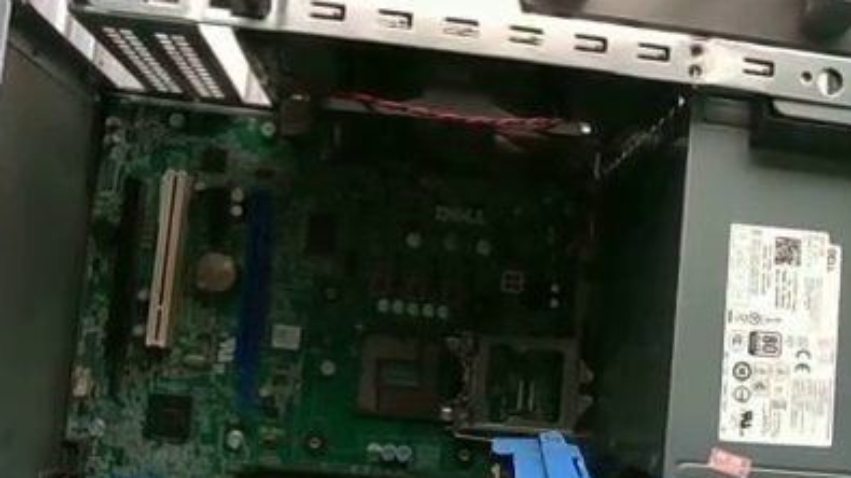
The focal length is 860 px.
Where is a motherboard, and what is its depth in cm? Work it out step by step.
Pixel: (324, 306)
Edge pixels: (78, 335), (586, 386)
Apparent size = √((586 − 78)² + (386 − 335)²) = 511 px
Actual size ≈ 24.7 cm
Distance = focal length × actual size ÷ apparent size = 860 × 24.7 ÷ 511 = 41.6 cm
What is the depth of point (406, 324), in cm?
42.7
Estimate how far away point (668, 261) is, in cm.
31.5
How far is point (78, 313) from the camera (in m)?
0.410
